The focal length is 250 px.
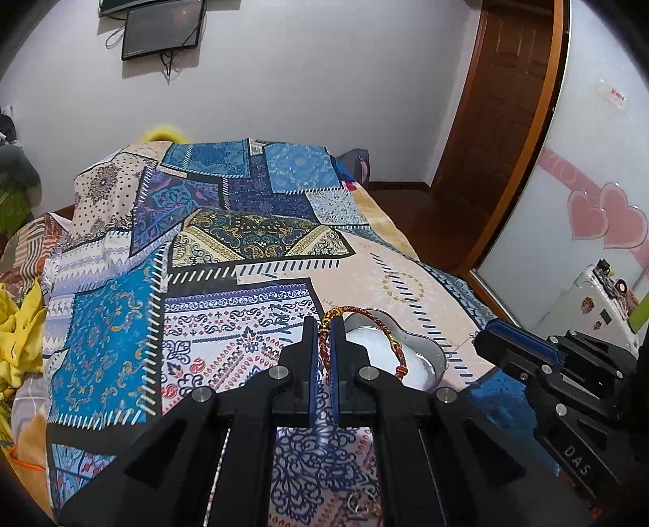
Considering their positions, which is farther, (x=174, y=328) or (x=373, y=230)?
(x=373, y=230)

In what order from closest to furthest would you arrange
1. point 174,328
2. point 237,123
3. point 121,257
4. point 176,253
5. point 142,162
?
point 174,328
point 176,253
point 121,257
point 142,162
point 237,123

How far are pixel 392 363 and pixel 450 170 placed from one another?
2077 mm

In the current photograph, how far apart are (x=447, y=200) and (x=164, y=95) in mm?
2159

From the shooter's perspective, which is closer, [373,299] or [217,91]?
[373,299]

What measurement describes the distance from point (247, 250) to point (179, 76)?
121.5 centimetres

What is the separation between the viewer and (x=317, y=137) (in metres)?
1.424

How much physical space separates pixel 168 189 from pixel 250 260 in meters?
0.305

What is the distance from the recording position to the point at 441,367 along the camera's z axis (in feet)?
0.588

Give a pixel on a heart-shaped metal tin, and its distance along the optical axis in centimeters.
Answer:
(436, 358), 18.9 centimeters

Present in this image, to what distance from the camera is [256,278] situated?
27.8cm

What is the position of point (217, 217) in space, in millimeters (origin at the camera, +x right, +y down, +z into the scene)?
(-152, -61, 327)

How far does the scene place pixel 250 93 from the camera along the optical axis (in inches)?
41.94

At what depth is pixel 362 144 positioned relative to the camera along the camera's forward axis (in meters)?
1.590

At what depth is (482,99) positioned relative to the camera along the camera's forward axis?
1.308 m

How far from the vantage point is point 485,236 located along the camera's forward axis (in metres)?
1.057

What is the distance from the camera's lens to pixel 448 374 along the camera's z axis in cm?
20.1

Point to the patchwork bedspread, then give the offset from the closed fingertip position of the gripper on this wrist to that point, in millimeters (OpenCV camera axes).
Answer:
(227, 324), offset (-98, 29, 103)

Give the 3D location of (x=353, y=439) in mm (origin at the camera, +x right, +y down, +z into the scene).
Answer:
(22, 142, 162)
